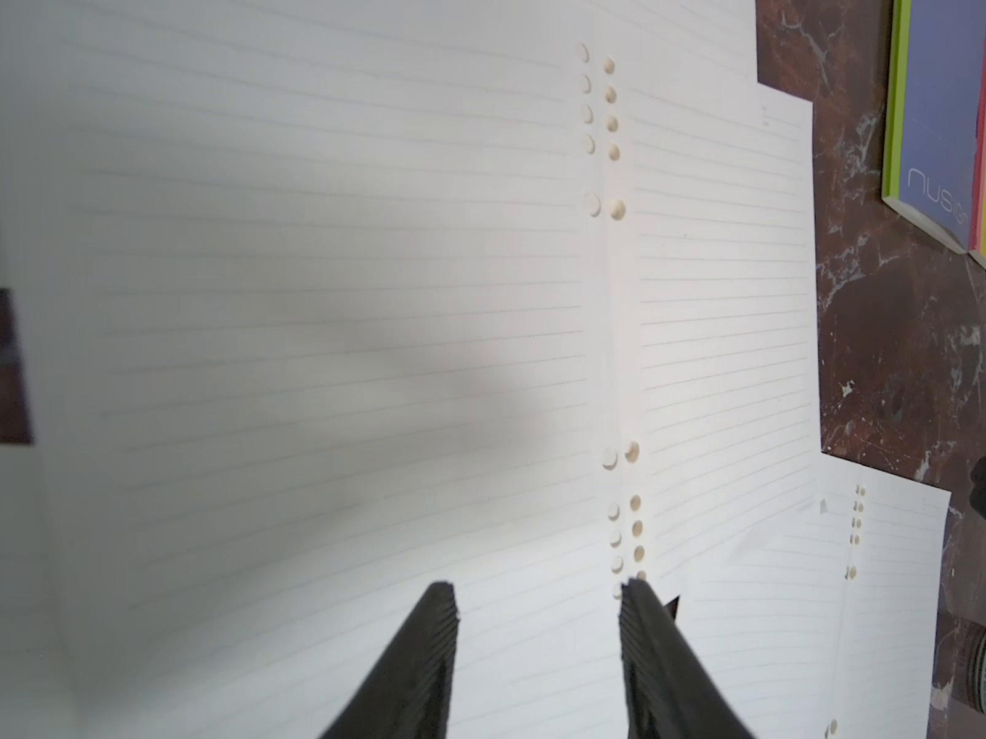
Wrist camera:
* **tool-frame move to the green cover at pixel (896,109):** right by 10 inches; up by 4 inches; forward by 10 inches
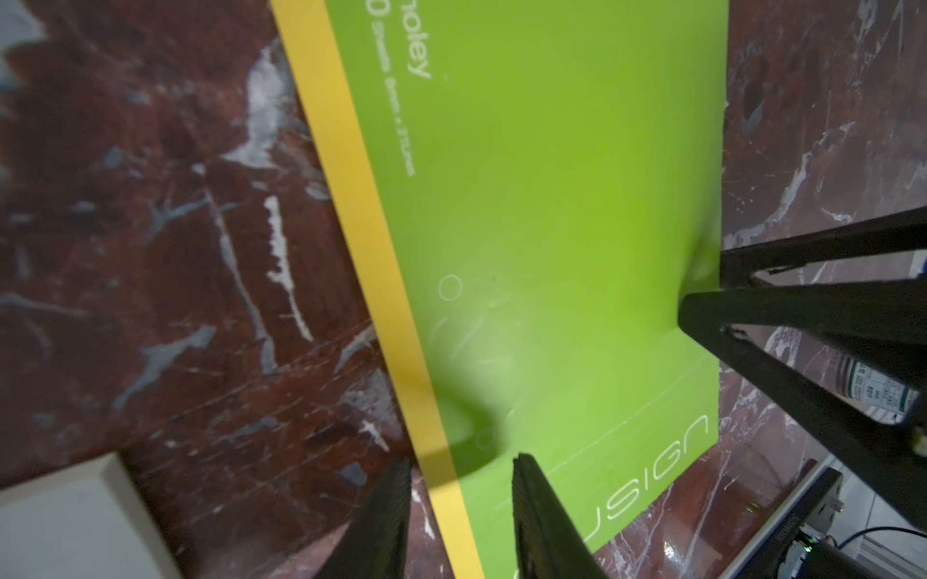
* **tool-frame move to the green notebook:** right by 1 inch; up by 3 inches; forward by 1 inch
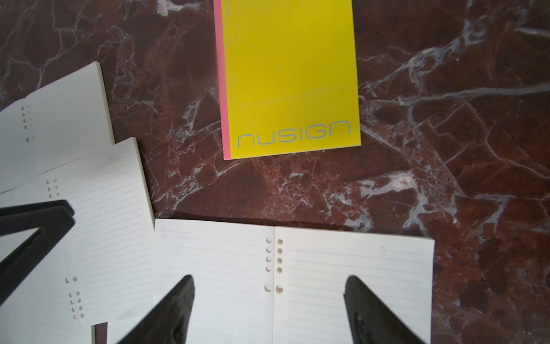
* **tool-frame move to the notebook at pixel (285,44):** right by 1 inch; up by 4 inches; forward by 7 inches
